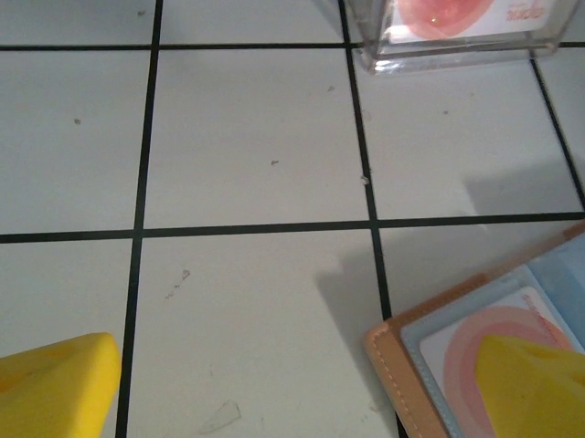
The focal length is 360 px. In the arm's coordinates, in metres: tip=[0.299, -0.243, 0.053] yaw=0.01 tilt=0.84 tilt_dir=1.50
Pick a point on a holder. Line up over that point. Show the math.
Holder: at (393, 360)
Going straight down, the gripper lands at: (284, 355)
Error right in the picture ≈ 0.039 m
Error up in the picture ≈ -0.002 m
Picture right, in the arm's axes = (cos(yaw), sin(yaw)) = (cos(0.01), sin(0.01)) = (1.000, 0.010)
Picture up, in the arm's axes = (-sin(yaw), cos(yaw)) = (-0.010, 1.000)
Move = error right × picture right + error up × picture up = 0.039 × (1.000, 0.010) + (-0.002) × (-0.010, 1.000) = (0.039, -0.002) m
Goal = tip + move = (0.299, -0.243) + (0.039, -0.002) = (0.338, -0.245) m
Distance to move = √(0.039² + (-0.002)²) = 0.039 m
Lined up before the move (within 0.02 m)? 0.039 ≥ 0.02, so no
